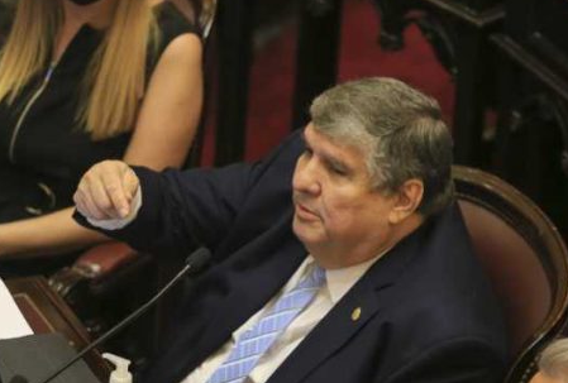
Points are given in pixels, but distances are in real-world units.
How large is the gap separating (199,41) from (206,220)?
0.70 metres

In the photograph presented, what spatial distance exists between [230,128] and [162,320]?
46.4 inches

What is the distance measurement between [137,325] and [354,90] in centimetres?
179

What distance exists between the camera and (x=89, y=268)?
839 cm

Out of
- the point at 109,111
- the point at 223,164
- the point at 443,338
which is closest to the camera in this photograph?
the point at 443,338

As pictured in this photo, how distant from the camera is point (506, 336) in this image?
7.50 metres

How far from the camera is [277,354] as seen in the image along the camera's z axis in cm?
771

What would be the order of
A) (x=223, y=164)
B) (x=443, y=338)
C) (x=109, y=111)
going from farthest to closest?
(x=223, y=164) > (x=109, y=111) > (x=443, y=338)

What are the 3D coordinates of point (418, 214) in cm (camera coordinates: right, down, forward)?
(21, 4, 748)

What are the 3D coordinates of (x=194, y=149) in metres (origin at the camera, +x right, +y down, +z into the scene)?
(-0.17, -0.08, 8.88)

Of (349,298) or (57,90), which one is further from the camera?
(57,90)

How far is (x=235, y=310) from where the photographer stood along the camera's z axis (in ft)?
25.8

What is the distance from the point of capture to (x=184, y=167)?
28.8ft

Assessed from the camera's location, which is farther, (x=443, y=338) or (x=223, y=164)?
(x=223, y=164)

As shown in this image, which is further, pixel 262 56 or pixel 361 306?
pixel 262 56

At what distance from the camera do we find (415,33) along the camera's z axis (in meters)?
12.9

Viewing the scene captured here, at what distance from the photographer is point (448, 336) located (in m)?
7.20

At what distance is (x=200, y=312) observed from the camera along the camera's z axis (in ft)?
26.2

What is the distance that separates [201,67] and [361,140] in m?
1.38

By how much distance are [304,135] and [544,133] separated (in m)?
2.06

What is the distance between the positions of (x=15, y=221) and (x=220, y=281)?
0.94 meters

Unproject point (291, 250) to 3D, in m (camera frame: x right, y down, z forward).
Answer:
(0.01, 0.10, 7.87)

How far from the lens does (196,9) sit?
8933 mm
